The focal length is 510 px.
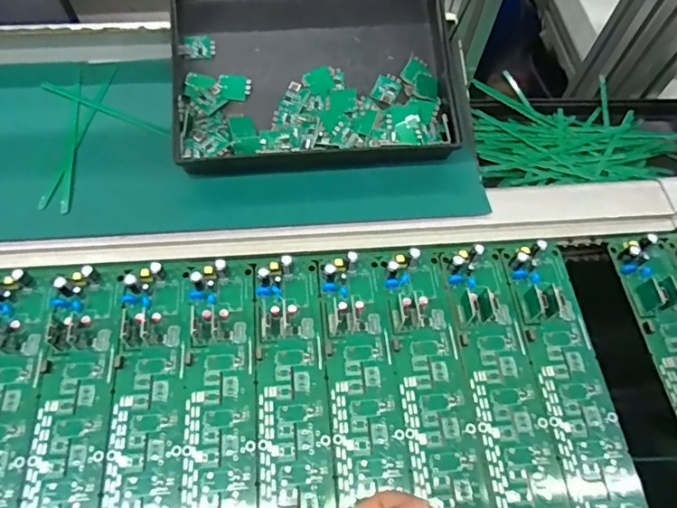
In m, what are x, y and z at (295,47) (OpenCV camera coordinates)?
(-0.038, -0.179, 0.437)

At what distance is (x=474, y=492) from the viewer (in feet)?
1.077

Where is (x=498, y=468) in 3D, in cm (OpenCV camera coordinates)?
(10.1, 13.6, 33.6)

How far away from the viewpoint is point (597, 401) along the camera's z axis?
360mm

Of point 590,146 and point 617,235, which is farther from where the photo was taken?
point 590,146

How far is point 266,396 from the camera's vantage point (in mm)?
347

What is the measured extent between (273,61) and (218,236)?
161 millimetres

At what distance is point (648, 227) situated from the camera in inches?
16.54

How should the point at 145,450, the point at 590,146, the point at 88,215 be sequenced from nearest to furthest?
1. the point at 145,450
2. the point at 88,215
3. the point at 590,146

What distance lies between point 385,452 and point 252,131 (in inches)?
10.23

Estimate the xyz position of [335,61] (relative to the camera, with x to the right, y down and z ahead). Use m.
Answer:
(-0.003, -0.166, 0.436)

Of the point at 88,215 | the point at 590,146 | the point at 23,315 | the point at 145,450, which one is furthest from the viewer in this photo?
the point at 590,146

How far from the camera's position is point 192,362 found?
35.5 centimetres

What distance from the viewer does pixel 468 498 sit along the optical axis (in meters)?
0.327

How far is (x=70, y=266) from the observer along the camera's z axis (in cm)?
37.2

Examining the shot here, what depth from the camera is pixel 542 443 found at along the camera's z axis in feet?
1.131

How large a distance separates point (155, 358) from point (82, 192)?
0.154 meters

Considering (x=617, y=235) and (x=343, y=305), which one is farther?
(x=617, y=235)

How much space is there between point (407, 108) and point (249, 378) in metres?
0.250

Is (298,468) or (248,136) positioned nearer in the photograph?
(298,468)

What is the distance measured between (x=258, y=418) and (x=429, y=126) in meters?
0.261

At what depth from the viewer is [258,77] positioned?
428 millimetres

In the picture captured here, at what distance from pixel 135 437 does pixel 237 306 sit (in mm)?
108
